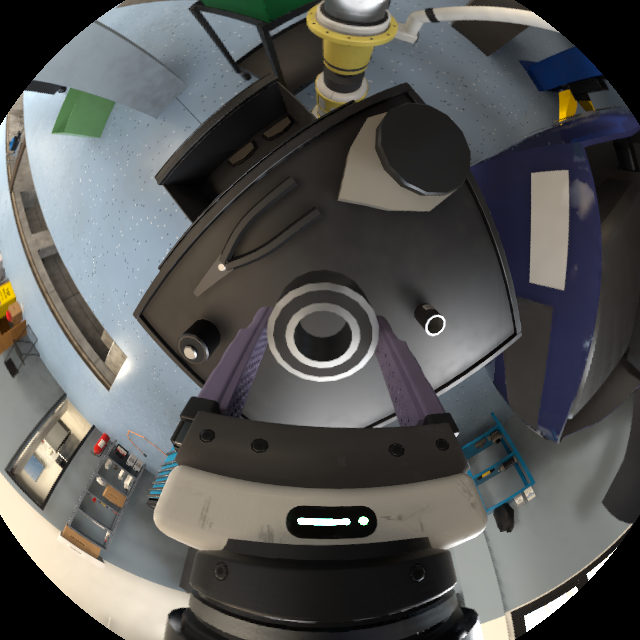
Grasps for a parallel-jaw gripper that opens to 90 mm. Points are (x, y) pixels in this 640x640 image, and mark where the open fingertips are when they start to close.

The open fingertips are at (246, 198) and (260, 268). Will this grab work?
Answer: Yes

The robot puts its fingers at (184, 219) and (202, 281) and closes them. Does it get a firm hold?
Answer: No

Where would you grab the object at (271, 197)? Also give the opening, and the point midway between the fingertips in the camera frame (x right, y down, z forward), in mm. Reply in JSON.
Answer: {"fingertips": [[227, 224], [264, 270]], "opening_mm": 70, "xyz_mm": [-86, -83, 240]}

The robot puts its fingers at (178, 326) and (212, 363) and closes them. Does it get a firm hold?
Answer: Yes

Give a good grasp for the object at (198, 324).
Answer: [[182, 322], [219, 357]]

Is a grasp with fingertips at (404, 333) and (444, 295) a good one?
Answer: Yes

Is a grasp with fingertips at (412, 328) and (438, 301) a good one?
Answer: Yes

